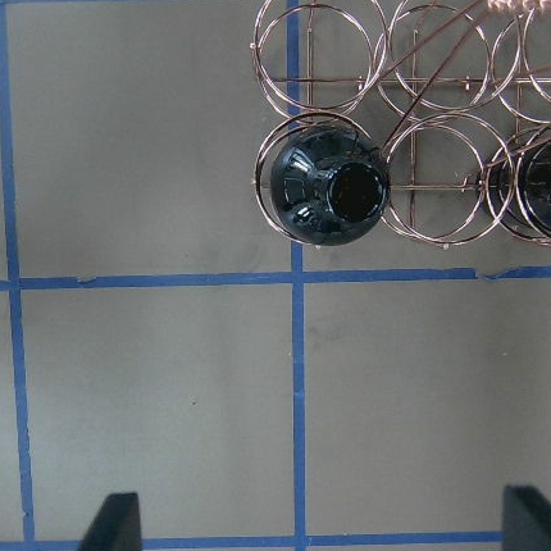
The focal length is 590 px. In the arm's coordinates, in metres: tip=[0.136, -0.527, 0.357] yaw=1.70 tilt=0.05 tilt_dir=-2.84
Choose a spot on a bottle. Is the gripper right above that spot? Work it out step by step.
Bottle: at (328, 173)
Where the gripper would land: (292, 333)
Error right in the image ≈ 0.012 m
Error up in the image ≈ 0.102 m
Image right, in the arm's axes = (cos(yaw), sin(yaw)) = (cos(1.70), sin(1.70)) = (-0.129, 0.992)
Image up, in the arm's axes = (-sin(yaw), cos(yaw)) = (-0.992, -0.129)
Move = error right × image right + error up × image up = 0.012 × (-0.129, 0.992) + 0.102 × (-0.992, -0.129) = (-0.103, -0.001) m
New position = tip + move = (0.136, -0.527) + (-0.103, -0.001) = (0.033, -0.528) m
Length of the move = √((-0.103)² + (-0.001)²) = 0.103 m
Lined up (within 0.02 m)? 0.103 ≥ 0.02, so no
